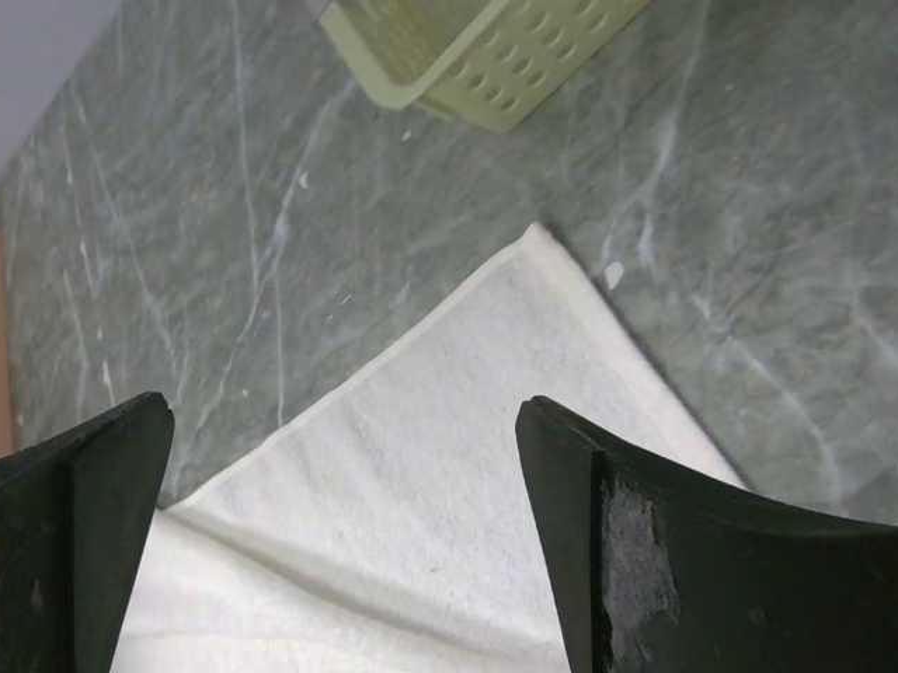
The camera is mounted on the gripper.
Query: Would the small white scrap located at <613, 274> mostly fit inside a crop of the image's right half?
Result: Yes
Query: Say the small white scrap located at <613, 274> is blown leftward. Does it drift toward the middle or the edge of the image?
Result: The middle
